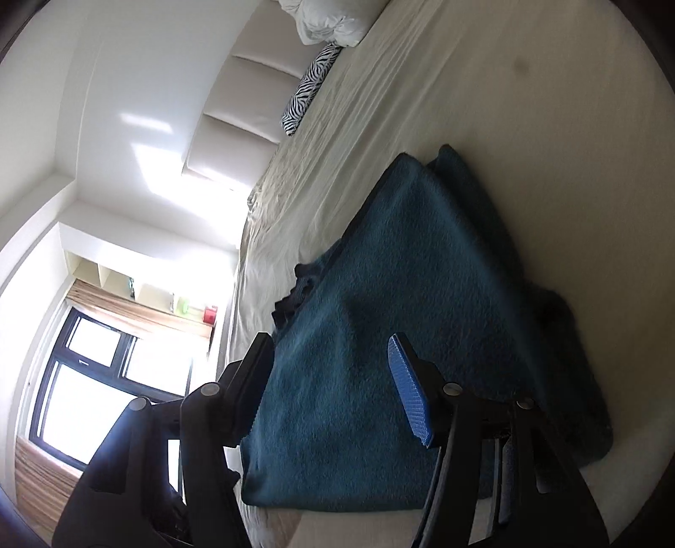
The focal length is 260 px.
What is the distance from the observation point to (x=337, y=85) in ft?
2.099

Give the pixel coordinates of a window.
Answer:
[93,388]

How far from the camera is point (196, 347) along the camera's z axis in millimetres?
2278

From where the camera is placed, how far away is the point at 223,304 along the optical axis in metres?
2.040

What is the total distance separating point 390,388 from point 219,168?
1.841 meters

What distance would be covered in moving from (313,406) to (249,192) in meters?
1.795

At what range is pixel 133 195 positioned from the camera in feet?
5.633

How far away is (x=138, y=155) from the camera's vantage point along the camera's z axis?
1510 millimetres

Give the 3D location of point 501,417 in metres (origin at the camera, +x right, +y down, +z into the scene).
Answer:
(0.055, 0.047, 0.061)

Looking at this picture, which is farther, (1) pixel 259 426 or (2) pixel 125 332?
(2) pixel 125 332

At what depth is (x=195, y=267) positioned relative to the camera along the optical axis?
197.1 cm

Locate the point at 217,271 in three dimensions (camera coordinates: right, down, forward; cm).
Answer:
(-97.3, -0.1, 208.3)

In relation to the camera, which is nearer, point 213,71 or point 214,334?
point 213,71

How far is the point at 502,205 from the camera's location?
0.368 feet

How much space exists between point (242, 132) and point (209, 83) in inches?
18.67

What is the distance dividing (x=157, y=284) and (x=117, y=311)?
0.633m

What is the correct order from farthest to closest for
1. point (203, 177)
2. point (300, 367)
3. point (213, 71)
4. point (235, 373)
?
1. point (203, 177)
2. point (213, 71)
3. point (300, 367)
4. point (235, 373)

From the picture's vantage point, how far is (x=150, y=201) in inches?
70.54
